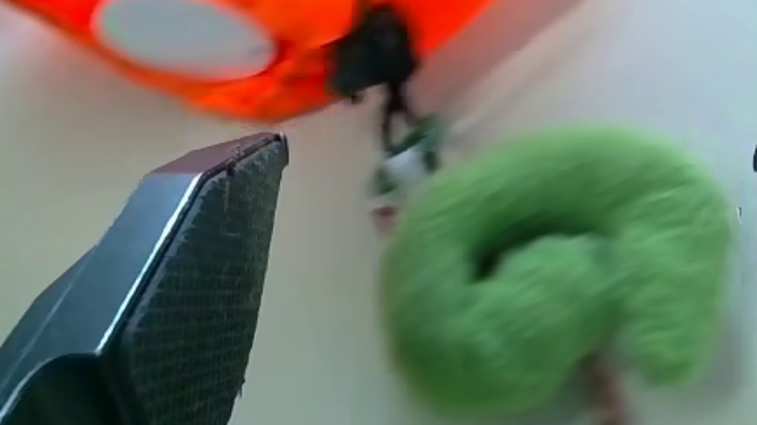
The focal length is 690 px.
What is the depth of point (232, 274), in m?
0.078
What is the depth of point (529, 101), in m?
0.181
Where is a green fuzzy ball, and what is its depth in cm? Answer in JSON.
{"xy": [550, 249], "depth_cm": 12.9}
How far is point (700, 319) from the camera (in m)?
0.122
